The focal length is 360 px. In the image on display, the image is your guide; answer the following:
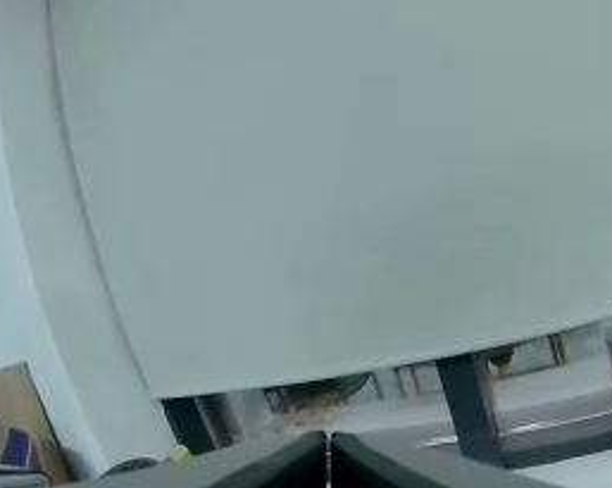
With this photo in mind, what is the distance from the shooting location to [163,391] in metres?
0.996

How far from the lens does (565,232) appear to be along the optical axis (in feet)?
1.715

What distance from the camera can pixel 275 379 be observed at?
81.1cm

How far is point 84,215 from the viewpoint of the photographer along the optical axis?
3.466 feet

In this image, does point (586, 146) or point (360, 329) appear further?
point (360, 329)

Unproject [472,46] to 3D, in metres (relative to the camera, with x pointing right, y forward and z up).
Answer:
(0.285, 0.548, 0.347)

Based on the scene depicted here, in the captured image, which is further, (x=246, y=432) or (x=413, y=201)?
(x=246, y=432)

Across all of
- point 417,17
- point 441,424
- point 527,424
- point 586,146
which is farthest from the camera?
point 441,424

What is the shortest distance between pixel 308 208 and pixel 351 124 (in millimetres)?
182

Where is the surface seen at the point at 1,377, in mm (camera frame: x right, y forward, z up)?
(-1253, 1181, -528)

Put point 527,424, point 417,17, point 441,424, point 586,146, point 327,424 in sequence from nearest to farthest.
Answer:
point 586,146 < point 417,17 < point 527,424 < point 441,424 < point 327,424

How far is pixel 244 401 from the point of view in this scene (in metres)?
1.336

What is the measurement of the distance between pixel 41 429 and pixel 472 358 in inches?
56.30

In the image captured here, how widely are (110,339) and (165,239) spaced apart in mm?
396

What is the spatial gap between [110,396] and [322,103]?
0.981m

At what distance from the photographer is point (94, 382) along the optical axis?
92.4cm

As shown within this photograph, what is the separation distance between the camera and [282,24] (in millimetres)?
691

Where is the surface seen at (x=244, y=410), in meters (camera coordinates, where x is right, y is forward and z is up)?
(-0.248, 1.327, -0.652)

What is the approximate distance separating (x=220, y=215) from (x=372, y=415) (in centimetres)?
79.2

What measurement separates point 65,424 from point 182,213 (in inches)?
31.75

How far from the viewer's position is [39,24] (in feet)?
3.473

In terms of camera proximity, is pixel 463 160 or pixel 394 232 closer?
pixel 463 160

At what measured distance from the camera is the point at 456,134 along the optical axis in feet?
1.910
